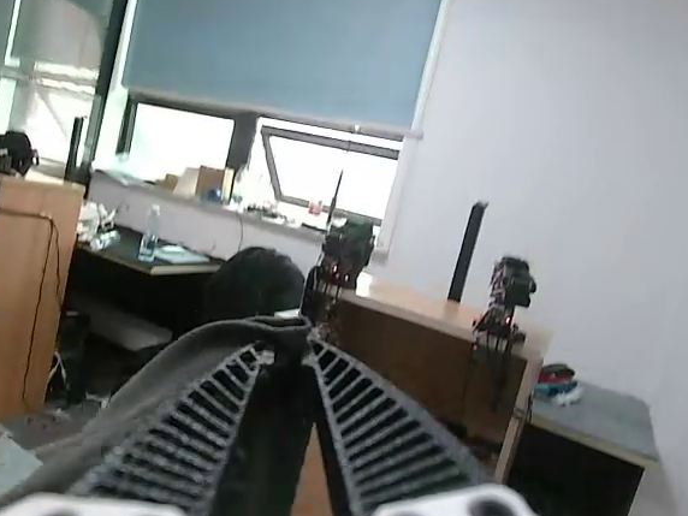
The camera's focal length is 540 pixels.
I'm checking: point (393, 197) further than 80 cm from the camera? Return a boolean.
true
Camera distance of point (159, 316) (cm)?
~216 cm
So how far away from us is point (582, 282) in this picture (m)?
~1.56 m
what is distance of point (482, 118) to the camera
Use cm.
~171 cm
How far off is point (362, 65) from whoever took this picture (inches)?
~75 in
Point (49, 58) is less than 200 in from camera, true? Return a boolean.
true
